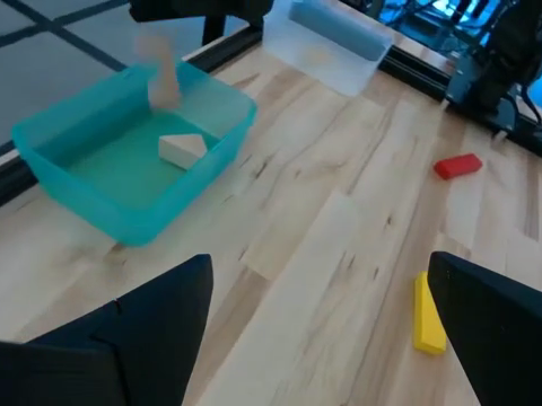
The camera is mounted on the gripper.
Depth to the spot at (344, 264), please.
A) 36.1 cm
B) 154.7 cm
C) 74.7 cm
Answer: A) 36.1 cm
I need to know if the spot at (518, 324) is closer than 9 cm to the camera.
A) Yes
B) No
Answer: A) Yes
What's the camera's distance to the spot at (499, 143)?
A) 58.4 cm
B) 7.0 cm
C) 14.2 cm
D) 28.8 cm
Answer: A) 58.4 cm
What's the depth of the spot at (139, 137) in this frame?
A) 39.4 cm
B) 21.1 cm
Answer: A) 39.4 cm
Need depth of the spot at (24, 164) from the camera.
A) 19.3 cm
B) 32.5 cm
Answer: B) 32.5 cm
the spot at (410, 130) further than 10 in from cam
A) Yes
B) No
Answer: A) Yes
